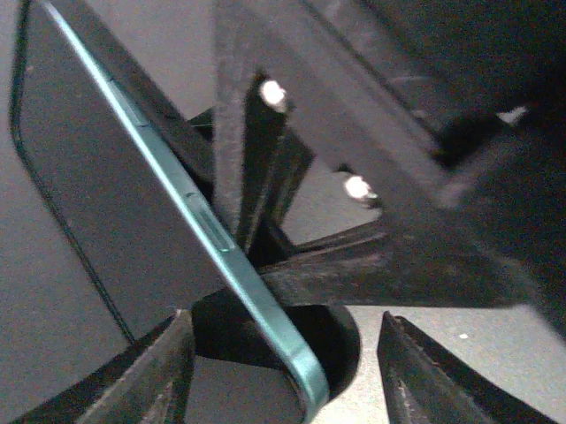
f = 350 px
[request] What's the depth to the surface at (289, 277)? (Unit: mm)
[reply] 75 millimeters
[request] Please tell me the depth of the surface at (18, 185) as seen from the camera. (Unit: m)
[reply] 0.149 meters
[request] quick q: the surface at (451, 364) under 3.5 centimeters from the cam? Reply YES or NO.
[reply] NO
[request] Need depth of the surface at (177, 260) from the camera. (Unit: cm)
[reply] 9.7 centimeters
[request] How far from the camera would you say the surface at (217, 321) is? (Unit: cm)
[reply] 9.3 centimeters
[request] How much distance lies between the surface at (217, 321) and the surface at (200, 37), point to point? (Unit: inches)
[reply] 5.8 inches
